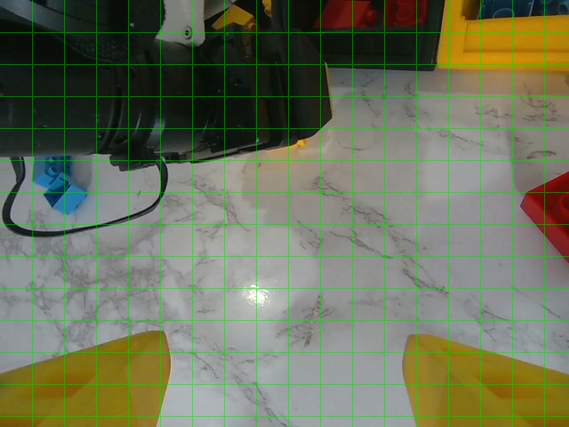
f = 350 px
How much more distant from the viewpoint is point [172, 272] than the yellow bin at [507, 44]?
8.3 centimeters.
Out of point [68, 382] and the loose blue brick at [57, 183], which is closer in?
Point [68, 382].
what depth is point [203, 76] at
17.6 centimeters.
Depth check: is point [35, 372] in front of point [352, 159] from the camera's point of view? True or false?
True.
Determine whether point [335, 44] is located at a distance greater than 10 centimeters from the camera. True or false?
True.
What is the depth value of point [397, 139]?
26.0 centimeters.
